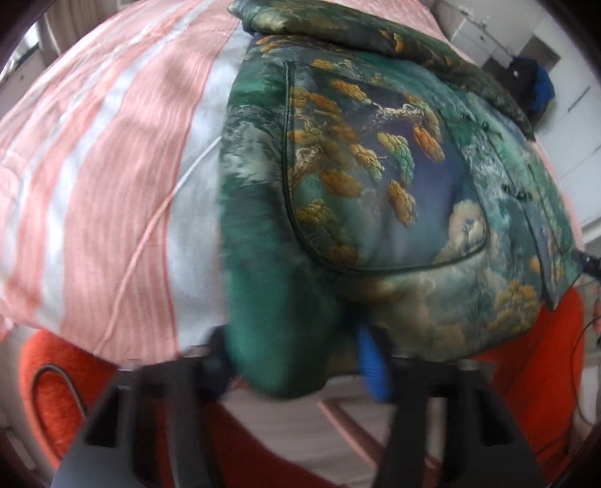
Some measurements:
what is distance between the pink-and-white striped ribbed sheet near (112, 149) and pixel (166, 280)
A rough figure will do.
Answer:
10 cm
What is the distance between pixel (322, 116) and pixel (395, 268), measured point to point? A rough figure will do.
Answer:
8 cm
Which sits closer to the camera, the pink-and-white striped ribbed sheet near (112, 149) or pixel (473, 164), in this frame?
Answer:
The pink-and-white striped ribbed sheet near (112, 149)
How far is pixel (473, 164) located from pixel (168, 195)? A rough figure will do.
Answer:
21 cm
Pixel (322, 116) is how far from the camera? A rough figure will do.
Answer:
11 cm
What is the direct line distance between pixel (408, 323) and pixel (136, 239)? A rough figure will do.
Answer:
14 cm
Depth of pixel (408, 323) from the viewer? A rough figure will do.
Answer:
10 cm
